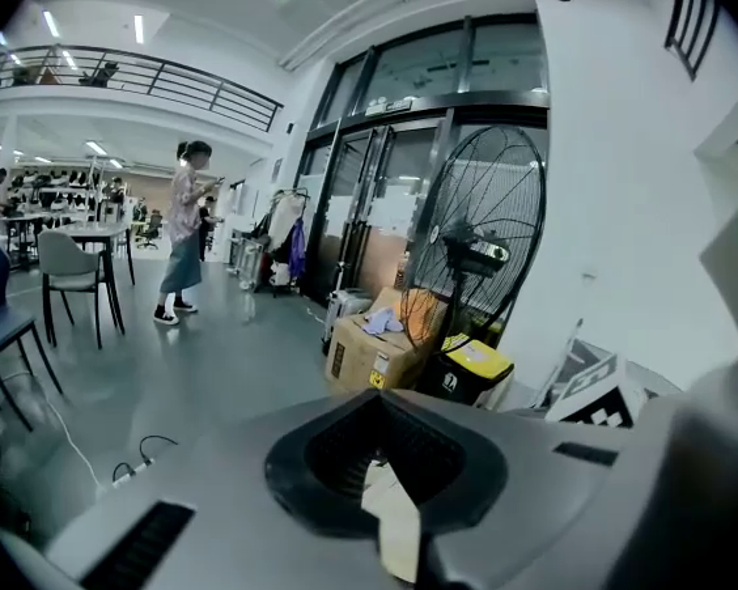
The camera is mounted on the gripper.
Is the spot at pixel (401, 192) nearer the camera than the spot at pixel (305, 318), or is it the reverse? Use a full sentence.
Of the spot at pixel (401, 192) and the spot at pixel (305, 318), the camera is closer to the spot at pixel (401, 192).
how far away is the spot at pixel (312, 155) from the camera in this shot
Use a full sentence.
Along the camera's viewing axis, the spot at pixel (312, 155) is 10ft out.
Camera-to-spot at pixel (206, 349) range? Use a full sentence.
The range from the camera to the spot at pixel (206, 349) is 4ft.
How far away does the spot at pixel (353, 147) sit from the point where this was shot? Use a full sentence.
From where the picture was taken, the spot at pixel (353, 147) is about 8ft away.
Along the viewing direction, how far away is the spot at pixel (363, 212)? Tell me briefly.
The depth of the spot at pixel (363, 212) is 7ft.
